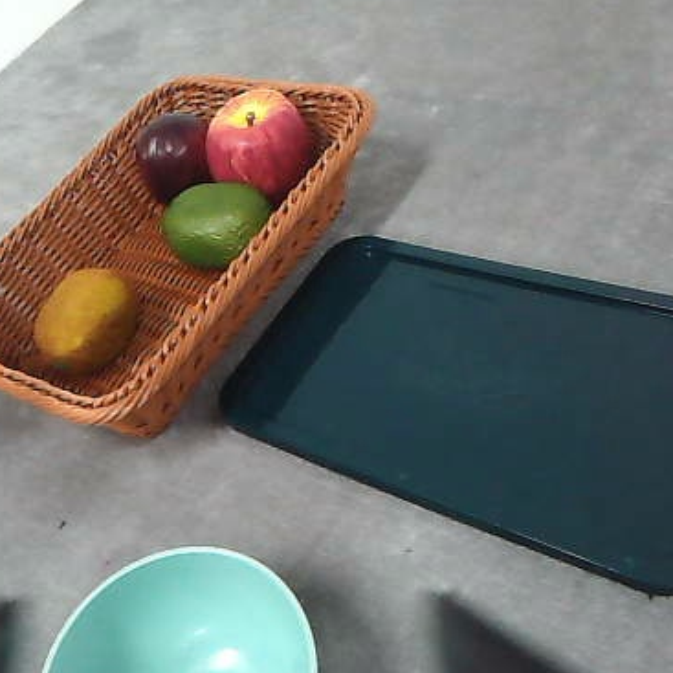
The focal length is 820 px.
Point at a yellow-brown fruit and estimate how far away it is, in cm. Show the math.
Pixel: (85, 318)
Edges: (45, 361), (127, 279)
Span in the image = √((127 − 45)² + (361 − 279)²) = 116 px
True span ≈ 7.1 cm
Distance from the camera = focal length × true span ÷ span in the image = 820 × 7.1 ÷ 116 = 50.2 cm
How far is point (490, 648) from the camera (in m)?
0.102
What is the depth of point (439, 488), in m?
0.409
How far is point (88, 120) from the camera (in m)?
0.759
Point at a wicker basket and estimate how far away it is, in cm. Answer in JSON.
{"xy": [17, 343], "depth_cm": 56.8}
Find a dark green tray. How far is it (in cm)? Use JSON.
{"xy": [521, 408], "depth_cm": 42.3}
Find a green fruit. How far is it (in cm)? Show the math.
Pixel: (213, 220)
Edges: (176, 255), (246, 185)
Span in the image = √((246 − 176)² + (255 − 185)²) = 99 px
True span ≈ 6.2 cm
Distance from the camera = focal length × true span ÷ span in the image = 820 × 6.2 ÷ 99 = 51.4 cm
